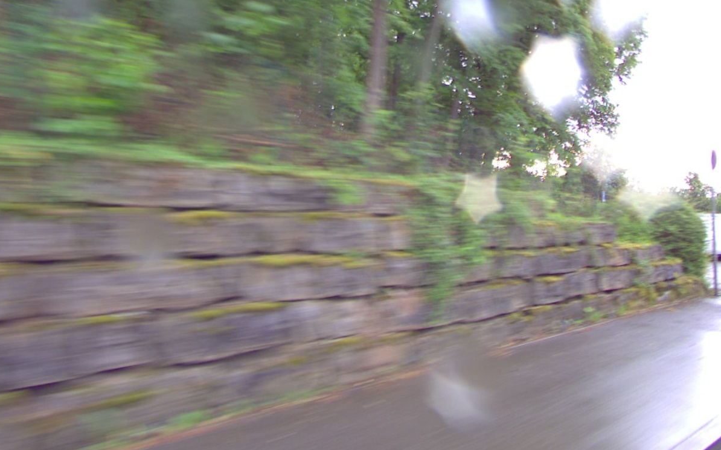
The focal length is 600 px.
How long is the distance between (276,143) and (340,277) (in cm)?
187

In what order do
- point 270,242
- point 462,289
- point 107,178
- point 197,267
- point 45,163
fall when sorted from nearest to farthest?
point 45,163 → point 107,178 → point 197,267 → point 270,242 → point 462,289

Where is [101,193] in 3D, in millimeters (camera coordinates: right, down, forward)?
(-1789, -205, 4005)

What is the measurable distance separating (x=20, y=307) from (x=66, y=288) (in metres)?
0.28

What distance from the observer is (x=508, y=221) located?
300 inches

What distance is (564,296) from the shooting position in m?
8.40

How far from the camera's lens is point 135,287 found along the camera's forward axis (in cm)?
402

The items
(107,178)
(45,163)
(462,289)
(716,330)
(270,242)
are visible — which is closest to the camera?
(45,163)

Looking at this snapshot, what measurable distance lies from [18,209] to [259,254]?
1.87 meters

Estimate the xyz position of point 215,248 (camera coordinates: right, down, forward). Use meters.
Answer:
(-1.12, 0.17, 4.56)

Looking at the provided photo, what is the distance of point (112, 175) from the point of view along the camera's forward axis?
13.3 ft

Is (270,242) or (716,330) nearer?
(270,242)

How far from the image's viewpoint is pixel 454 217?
668 cm

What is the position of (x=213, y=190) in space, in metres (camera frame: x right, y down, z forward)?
(-1.17, -0.26, 4.66)

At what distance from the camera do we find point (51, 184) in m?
3.77

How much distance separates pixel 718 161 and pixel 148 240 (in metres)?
11.9

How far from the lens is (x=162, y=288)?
4.16 m

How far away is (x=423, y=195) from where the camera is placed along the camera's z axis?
256 inches

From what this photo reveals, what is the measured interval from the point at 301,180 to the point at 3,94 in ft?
8.15

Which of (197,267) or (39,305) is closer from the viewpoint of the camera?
(39,305)

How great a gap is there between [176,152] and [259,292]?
51.5 inches

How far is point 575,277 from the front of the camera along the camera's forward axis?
8582mm

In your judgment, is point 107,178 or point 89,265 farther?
point 107,178
